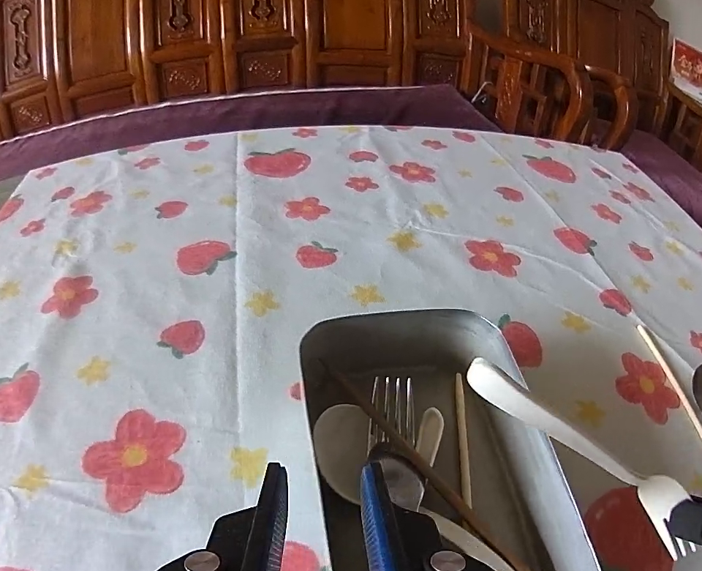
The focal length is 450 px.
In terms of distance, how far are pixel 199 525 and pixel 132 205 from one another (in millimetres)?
370

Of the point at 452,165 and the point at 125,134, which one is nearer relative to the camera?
the point at 452,165

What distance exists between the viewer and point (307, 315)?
338 mm

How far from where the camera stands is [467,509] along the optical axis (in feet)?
0.708

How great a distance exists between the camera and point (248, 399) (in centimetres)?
27.7

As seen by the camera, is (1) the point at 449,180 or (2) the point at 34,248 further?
(1) the point at 449,180

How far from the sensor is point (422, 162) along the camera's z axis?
1.831ft

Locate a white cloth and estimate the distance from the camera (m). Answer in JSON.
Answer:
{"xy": [195, 277], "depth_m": 0.366}

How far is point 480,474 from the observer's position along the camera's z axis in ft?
0.803

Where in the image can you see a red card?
[696, 69]

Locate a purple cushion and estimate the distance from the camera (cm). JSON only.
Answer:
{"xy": [210, 113], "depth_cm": 99.4}

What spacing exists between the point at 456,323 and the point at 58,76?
1.317 m

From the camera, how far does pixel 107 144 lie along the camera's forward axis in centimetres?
88.0

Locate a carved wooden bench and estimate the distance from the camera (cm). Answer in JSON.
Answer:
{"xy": [297, 14], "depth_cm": 106.9}

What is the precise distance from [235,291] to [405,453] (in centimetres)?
19.4

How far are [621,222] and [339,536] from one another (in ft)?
1.693

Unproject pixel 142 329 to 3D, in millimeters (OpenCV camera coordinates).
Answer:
(-160, 30, 318)

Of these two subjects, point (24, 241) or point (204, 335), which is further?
point (24, 241)

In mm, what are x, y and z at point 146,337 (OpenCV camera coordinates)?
(-154, 35, 313)

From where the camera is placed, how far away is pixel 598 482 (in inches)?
9.58

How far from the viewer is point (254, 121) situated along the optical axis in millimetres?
950
